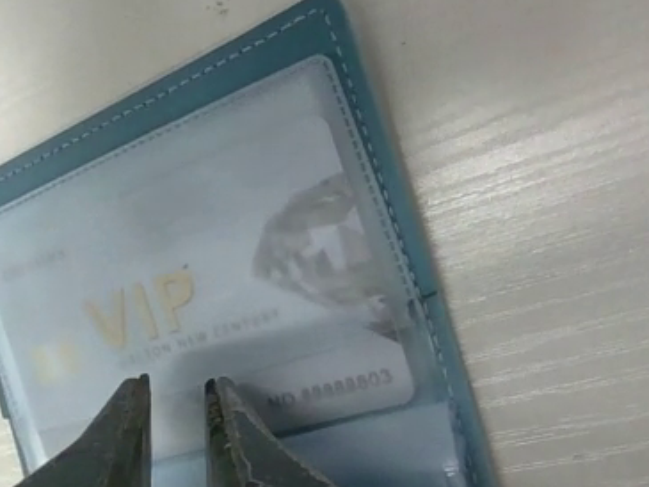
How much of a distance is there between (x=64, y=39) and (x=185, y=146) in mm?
47

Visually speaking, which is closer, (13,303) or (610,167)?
(610,167)

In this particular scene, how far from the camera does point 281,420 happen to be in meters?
0.145

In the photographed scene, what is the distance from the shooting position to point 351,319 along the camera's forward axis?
14.3 centimetres

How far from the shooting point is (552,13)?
5.48 inches

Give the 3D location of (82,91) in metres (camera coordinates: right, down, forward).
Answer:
(-0.055, -0.035, 0.173)

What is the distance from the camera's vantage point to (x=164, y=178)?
157 millimetres

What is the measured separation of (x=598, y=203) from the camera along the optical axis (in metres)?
0.134

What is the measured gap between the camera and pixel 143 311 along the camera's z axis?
0.157m

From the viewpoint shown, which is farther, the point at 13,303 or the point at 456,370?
the point at 13,303

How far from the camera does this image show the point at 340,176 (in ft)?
0.474

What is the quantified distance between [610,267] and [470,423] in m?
0.034

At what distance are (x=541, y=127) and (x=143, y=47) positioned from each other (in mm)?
84

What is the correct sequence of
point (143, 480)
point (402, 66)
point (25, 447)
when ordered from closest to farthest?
point (143, 480)
point (402, 66)
point (25, 447)

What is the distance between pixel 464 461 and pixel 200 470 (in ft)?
0.173

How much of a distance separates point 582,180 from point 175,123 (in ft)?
0.252

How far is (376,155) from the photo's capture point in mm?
143

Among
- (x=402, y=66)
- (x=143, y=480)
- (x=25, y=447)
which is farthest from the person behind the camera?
(x=25, y=447)

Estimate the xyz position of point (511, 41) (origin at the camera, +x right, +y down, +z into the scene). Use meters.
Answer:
(0.031, -0.034, 0.141)

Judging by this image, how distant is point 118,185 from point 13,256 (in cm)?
3.2

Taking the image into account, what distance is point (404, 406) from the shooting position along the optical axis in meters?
0.139

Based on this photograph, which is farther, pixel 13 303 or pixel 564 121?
pixel 13 303

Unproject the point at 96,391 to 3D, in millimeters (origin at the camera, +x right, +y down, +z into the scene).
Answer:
(-49, 32, 160)
